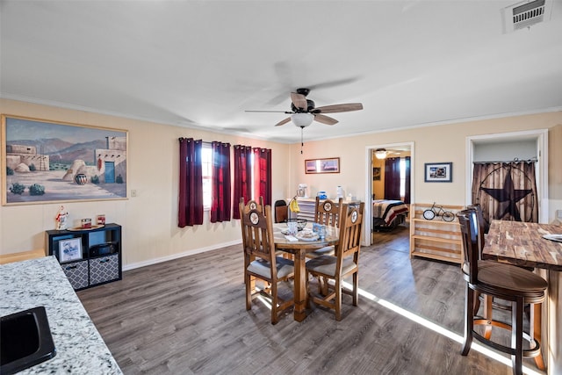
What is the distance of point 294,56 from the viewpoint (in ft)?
6.87

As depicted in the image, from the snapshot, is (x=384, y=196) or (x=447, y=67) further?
(x=384, y=196)

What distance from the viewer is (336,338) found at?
7.25ft

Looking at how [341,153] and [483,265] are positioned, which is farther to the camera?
[341,153]

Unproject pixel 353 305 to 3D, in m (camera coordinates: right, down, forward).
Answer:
(0.80, 1.29, 2.76)

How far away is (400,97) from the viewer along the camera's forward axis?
3.06m

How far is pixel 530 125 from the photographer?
3.60 m

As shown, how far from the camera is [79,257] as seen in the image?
3.21 metres

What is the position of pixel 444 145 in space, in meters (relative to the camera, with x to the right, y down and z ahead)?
(2.80, -0.72, 4.29)

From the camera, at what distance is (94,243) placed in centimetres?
353

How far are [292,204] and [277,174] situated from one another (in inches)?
125

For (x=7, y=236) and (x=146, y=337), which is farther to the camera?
(x=7, y=236)

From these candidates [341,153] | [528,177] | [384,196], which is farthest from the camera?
[384,196]

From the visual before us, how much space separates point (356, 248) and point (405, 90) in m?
1.87

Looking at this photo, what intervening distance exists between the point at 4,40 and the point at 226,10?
5.76 ft

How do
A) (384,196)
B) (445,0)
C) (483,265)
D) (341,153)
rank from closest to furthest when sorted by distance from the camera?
(445,0) → (483,265) → (341,153) → (384,196)

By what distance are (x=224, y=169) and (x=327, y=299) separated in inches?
126

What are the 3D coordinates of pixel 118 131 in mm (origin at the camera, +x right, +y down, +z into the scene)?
(-2422, -840, 3752)

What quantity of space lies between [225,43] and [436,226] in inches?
172

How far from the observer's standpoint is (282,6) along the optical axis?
5.00 feet

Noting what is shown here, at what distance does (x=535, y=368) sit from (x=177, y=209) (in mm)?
4611

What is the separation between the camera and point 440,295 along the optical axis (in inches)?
118

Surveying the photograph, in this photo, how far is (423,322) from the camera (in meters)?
2.43
